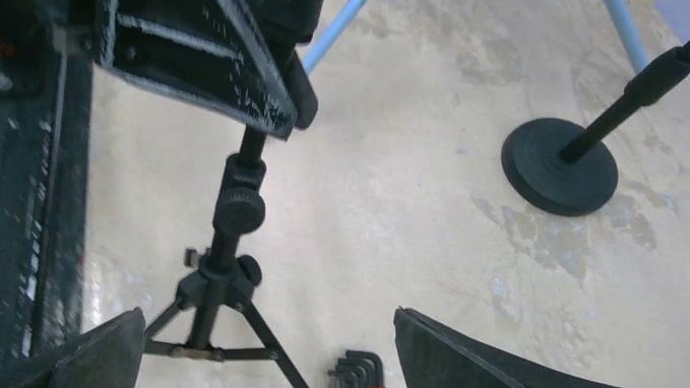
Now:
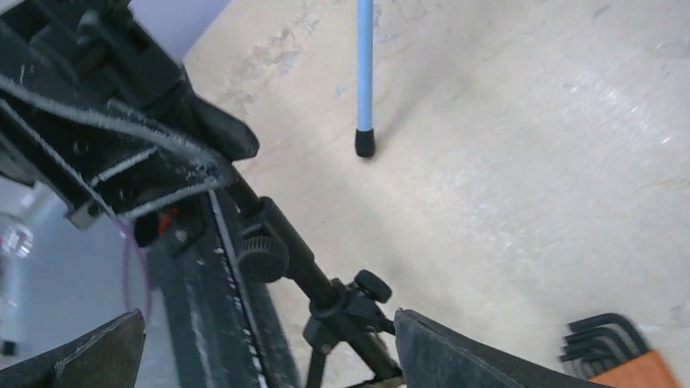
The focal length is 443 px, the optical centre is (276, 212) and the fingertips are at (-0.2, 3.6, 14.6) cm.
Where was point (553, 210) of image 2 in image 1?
[369, 265]
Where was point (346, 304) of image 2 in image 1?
[235, 276]
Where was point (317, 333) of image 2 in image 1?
[196, 289]
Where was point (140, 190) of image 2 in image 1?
[149, 62]
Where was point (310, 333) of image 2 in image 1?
[189, 287]
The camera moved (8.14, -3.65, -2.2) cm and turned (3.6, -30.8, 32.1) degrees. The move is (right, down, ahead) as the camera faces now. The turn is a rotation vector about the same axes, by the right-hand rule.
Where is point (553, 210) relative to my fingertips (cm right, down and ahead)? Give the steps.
In image 1: (369, 265)
Lens distortion: small
Corrected for the turn = (369, 265) rotated by (-3.6, 30.8, -32.1) degrees = (702, 155)
Parallax in x = 702 − 553 = 149 px
Pixels from centre = 702 − 276 = 426 px
Depth = (focal length × move right − pixels from centre × move ahead) / parallax = (443 × 8.14 − 426 × (-2.2)) / 149 = (3606.02 − (-937.2)) / 149 = 4543.22 / 149 = 30.5 cm
Right of the camera ≈ 19.3 cm
Down from the camera ≈ -0.1 cm
From the fingertips = (right, down, depth) − fingertips = (19.3, -0.1, 30.5) − (-0.2, 3.6, 14.6) = (19.5, -3.7, 15.9) cm
Between the fingers? no
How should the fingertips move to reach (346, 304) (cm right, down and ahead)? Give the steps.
In image 1: (235, 276)
Lens distortion: small
Corrected for the turn = (235, 276) rotated by (-3.6, 30.8, -32.1) degrees = (532, 255)
Parallax in x = 532 − 346 = 186 px
Pixels from centre = 532 − 276 = 256 px
Depth = (focal length × move right − pixels from centre × move ahead) / parallax = (443 × 8.14 − 256 × (-2.2)) / 186 = (3606.02 − (-563.2)) / 186 = 4169.22 / 186 = 22.4 cm
Right of the camera = (x − centre x) × depth / focal length = (346 − 276) × 22.4 / 443 = 3.5 cm
Down from the camera = (y − centre y) × depth / focal length = (304 − 212) × 22.4 / 443 = 4.7 cm
From the fingertips = (right, down, depth) − fingertips = (3.5, 4.7, 22.4) − (-0.2, 3.6, 14.6) = (3.7, 1.1, 7.8) cm
Between the fingers? no
